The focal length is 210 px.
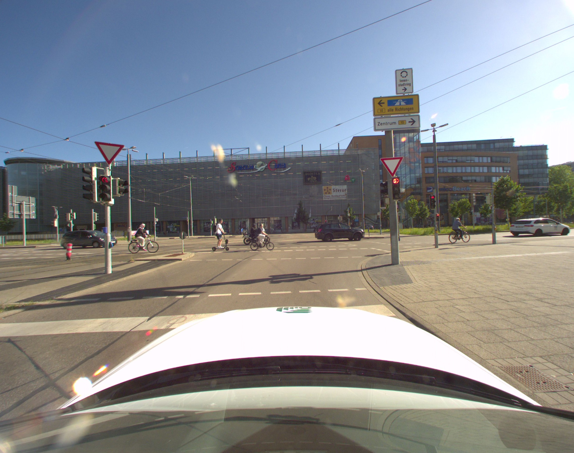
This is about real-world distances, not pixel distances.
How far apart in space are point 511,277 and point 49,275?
43.5 ft

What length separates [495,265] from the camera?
667cm

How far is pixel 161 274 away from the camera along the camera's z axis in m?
6.96

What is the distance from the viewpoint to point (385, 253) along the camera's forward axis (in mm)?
11146

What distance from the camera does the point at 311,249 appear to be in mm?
13577

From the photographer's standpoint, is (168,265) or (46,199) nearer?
(168,265)

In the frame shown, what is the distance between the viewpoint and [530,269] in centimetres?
600

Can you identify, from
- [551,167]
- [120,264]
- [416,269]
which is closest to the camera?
[416,269]

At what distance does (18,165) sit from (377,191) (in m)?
110

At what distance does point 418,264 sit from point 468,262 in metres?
1.65

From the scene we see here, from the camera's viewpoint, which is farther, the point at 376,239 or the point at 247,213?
the point at 247,213

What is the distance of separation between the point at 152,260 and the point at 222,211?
56304 mm

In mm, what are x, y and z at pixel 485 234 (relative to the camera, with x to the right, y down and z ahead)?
(19764, 908, 21794)

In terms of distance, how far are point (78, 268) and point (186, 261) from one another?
3.65m

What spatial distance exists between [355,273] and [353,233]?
13.2 m

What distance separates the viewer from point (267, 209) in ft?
207

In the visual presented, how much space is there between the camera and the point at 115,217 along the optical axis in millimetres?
65767

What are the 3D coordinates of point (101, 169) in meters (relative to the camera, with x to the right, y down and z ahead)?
(-6.29, -1.81, 7.11)

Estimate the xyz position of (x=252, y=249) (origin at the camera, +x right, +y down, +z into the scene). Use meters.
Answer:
(-2.46, 1.55, 13.64)

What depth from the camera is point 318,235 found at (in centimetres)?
1923

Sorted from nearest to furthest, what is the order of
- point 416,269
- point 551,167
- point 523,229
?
point 416,269 → point 523,229 → point 551,167

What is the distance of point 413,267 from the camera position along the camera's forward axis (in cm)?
705

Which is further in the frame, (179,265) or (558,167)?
(558,167)
